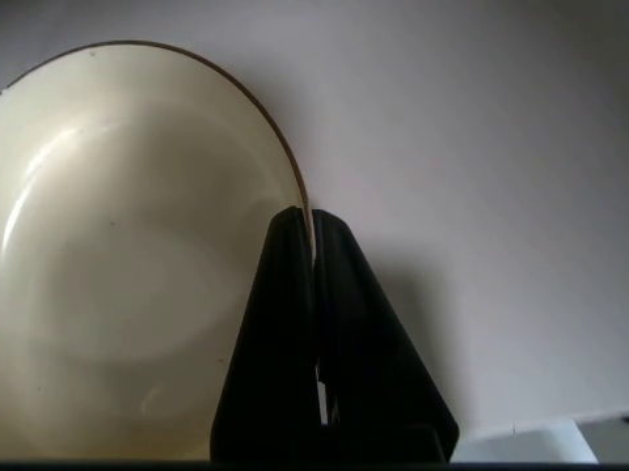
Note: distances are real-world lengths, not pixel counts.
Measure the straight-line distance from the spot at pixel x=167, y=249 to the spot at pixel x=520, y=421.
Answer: 0.129 m
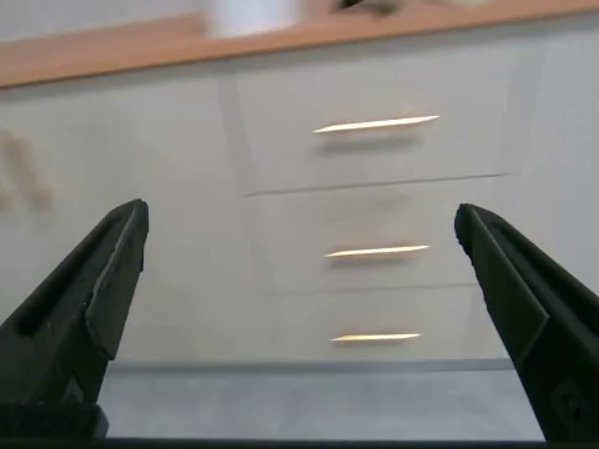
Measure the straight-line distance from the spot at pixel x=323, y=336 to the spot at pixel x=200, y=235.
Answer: 0.364 m
